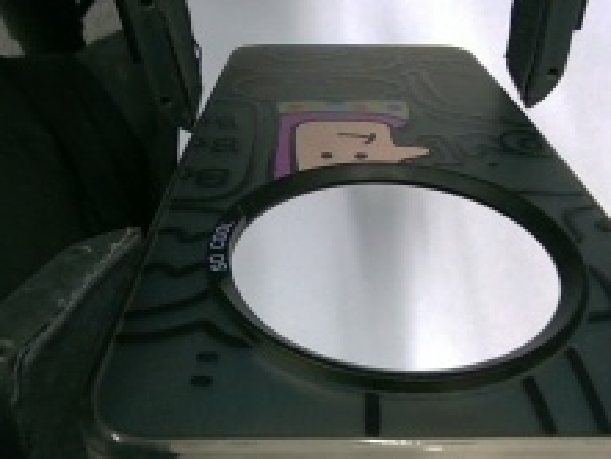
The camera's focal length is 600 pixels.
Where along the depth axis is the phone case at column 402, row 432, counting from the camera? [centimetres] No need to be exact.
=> Estimated at 7 centimetres.
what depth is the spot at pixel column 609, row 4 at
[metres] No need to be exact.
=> 0.27 metres from the camera.
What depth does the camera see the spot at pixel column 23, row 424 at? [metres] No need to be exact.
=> 0.06 metres or so.
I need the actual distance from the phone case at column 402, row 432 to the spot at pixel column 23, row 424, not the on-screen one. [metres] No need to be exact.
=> My estimate is 0.04 metres.
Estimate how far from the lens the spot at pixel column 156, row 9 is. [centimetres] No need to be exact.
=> Roughly 14 centimetres.
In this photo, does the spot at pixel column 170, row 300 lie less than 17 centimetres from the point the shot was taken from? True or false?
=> True.
